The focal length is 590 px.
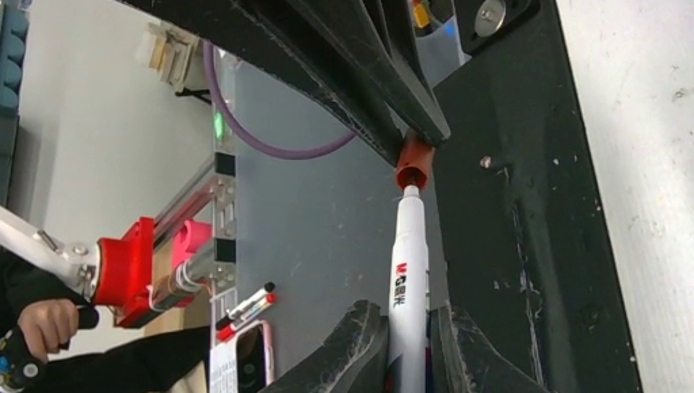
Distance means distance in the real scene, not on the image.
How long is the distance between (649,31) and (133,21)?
2.852 meters

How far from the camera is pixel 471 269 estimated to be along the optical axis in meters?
0.403

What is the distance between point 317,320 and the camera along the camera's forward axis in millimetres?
568

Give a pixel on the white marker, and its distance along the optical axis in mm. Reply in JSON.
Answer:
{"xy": [408, 292], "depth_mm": 139}

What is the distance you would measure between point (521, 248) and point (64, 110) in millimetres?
2538

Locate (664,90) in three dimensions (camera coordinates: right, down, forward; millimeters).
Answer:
(173, -58, 305)

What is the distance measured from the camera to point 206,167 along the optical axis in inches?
32.96

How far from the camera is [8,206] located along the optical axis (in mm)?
2313

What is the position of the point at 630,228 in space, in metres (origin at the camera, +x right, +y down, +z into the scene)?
(0.156, 0.017, 0.307)

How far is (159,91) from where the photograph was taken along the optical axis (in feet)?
9.150

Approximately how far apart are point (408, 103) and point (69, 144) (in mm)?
2578

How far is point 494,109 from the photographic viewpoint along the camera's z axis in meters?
0.413

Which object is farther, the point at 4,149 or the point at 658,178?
the point at 4,149

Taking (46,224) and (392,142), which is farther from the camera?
(46,224)

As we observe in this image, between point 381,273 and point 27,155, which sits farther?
point 27,155

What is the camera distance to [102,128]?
8.547ft

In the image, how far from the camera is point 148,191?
2605 millimetres

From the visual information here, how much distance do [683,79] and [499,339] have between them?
7.46 inches
